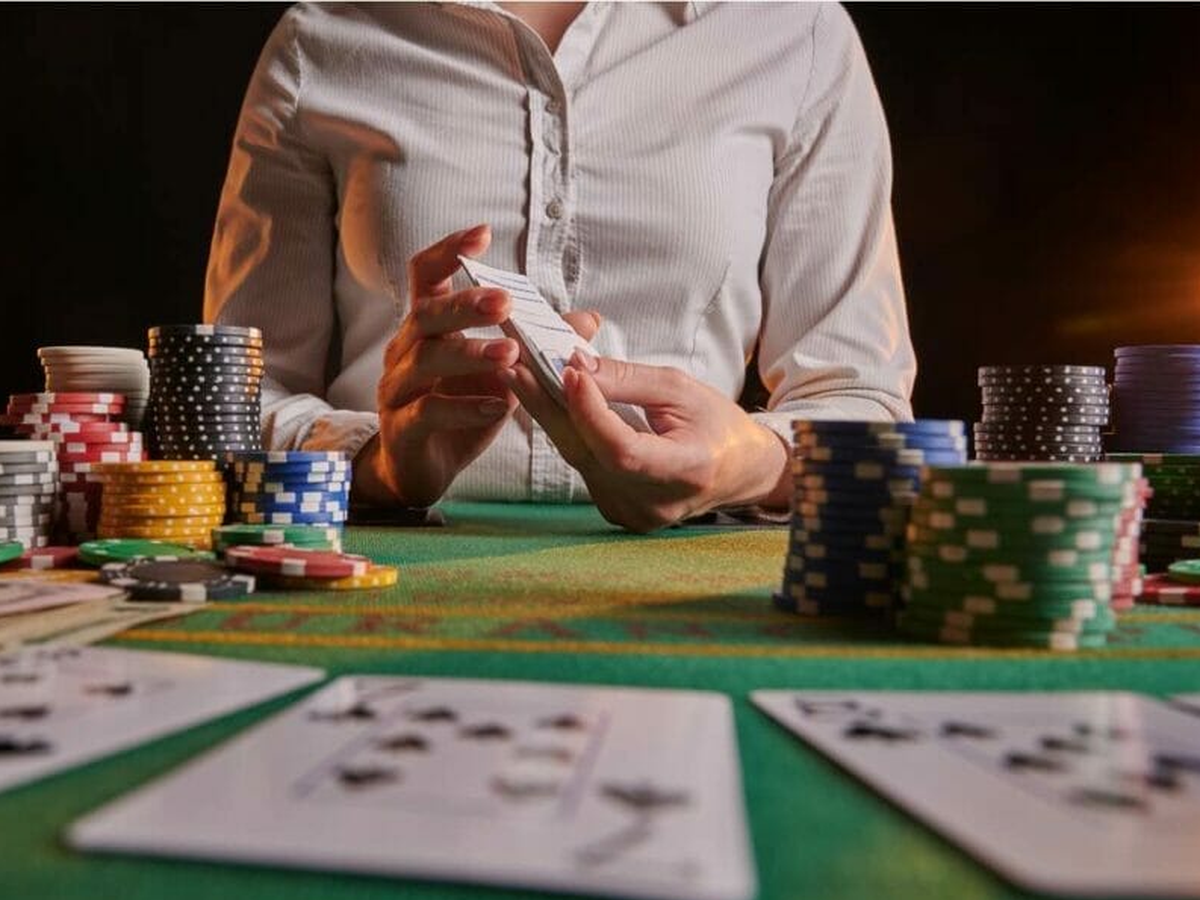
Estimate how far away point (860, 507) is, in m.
0.349
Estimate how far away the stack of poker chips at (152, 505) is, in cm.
44.7
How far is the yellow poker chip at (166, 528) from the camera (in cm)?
44.6
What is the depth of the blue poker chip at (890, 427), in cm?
34.8
